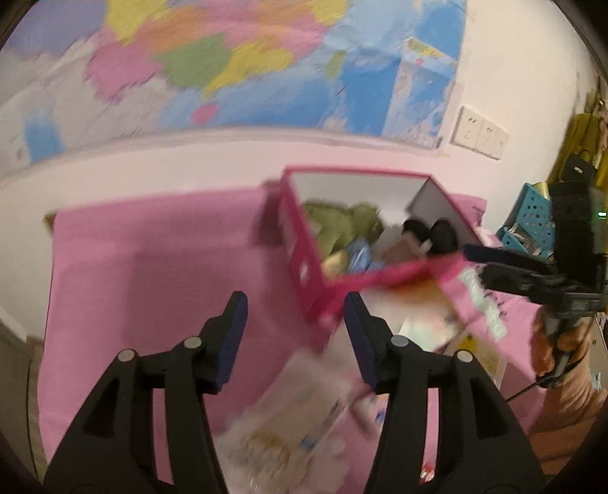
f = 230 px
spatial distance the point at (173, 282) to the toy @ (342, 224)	24.0 centimetres
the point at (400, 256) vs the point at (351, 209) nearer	the point at (400, 256)
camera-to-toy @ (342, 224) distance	30.5 centimetres
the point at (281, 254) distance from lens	33.4 centimetres
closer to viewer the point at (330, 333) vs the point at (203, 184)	the point at (330, 333)
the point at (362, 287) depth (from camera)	22.2 centimetres
